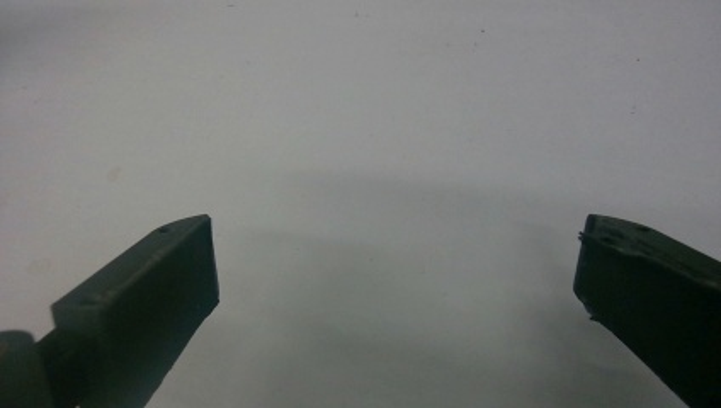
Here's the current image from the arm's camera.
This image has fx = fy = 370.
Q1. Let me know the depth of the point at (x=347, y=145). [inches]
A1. ~6 inches

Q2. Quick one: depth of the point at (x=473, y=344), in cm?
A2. ~10 centimeters

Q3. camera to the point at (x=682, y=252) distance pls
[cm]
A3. ~7 centimeters

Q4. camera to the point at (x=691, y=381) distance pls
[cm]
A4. ~6 centimeters

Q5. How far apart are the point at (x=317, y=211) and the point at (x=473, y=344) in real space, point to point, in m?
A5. ~0.07 meters

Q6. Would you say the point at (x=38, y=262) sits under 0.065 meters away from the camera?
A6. No

